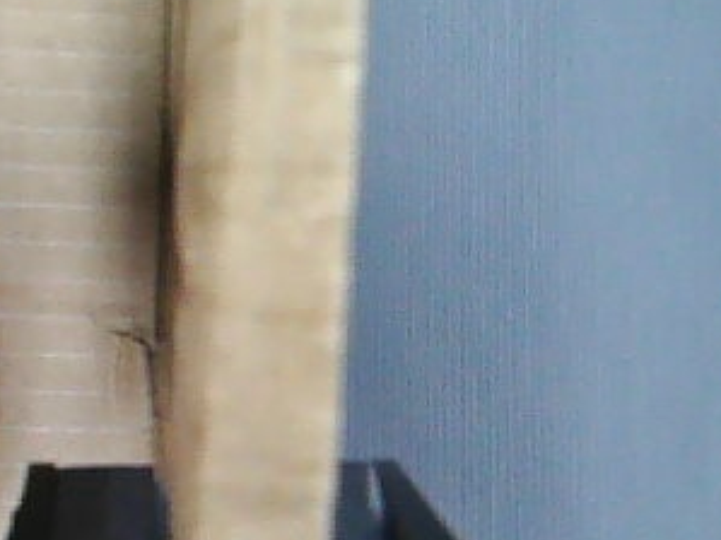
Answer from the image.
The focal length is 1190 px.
point column 591, row 198 vs point column 297, row 153 closest ... point column 297, row 153
point column 449, row 437 depth ... 348mm
point column 616, row 348 camera distance ... 358mm
depth to point column 47, row 266 ... 223mm
